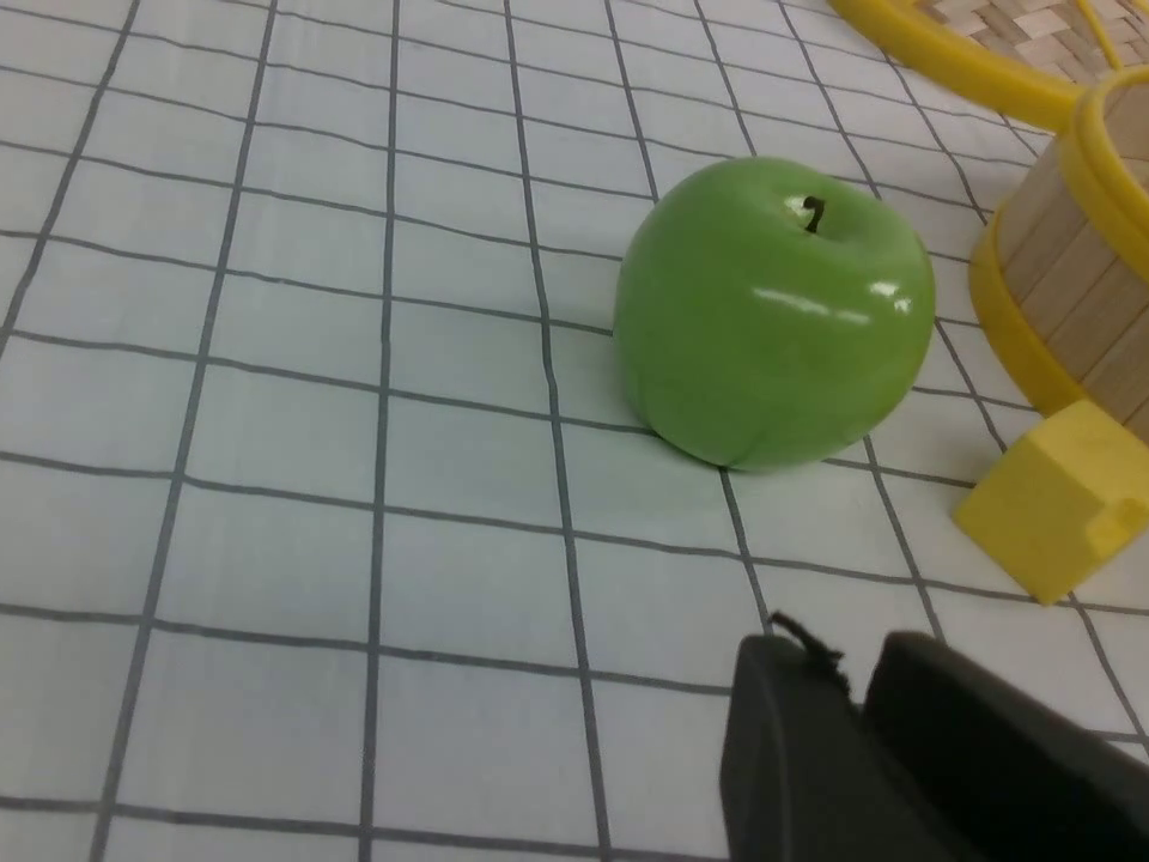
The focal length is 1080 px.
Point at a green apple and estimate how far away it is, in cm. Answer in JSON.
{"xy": [774, 315], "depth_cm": 25.4}
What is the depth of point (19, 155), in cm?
32.2
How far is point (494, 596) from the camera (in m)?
0.251
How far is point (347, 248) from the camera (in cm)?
32.6
